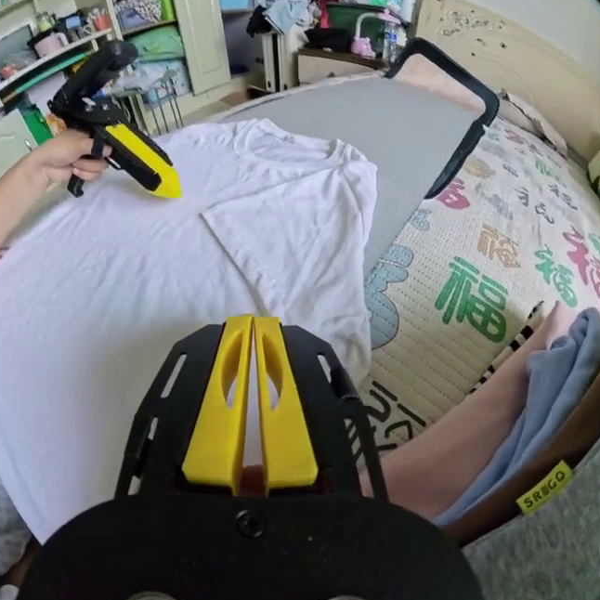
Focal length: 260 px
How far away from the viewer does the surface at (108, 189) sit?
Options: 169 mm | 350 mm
350 mm
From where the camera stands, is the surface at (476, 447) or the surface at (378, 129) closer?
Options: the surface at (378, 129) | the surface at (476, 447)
the surface at (476, 447)
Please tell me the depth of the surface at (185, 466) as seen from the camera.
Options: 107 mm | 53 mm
53 mm
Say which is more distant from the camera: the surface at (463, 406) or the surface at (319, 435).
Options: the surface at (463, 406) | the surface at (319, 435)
the surface at (463, 406)
